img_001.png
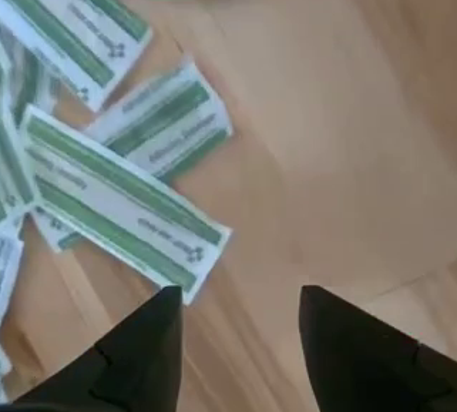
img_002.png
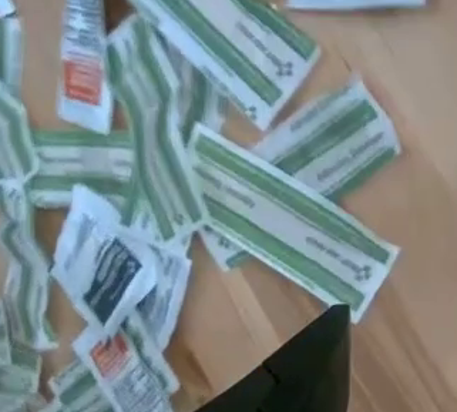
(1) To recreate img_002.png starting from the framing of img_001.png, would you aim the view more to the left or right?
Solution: left
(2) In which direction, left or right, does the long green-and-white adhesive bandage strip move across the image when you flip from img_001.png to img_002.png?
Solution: right
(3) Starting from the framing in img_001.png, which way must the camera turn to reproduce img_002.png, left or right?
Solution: left
